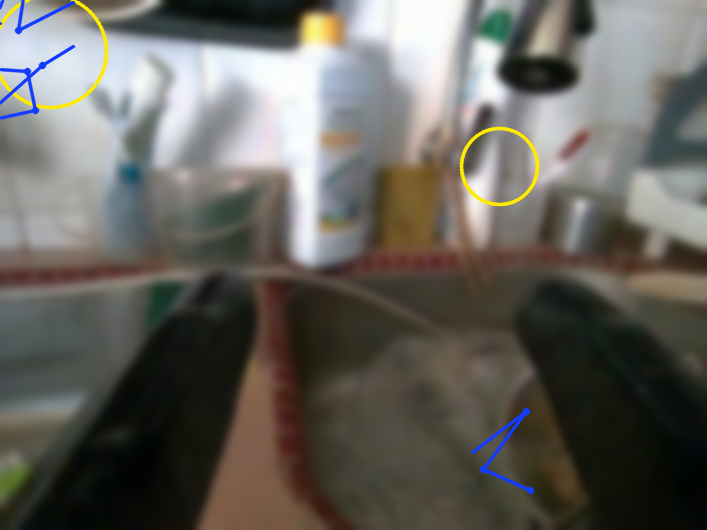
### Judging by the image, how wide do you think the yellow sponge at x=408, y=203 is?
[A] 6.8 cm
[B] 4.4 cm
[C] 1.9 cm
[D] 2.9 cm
A

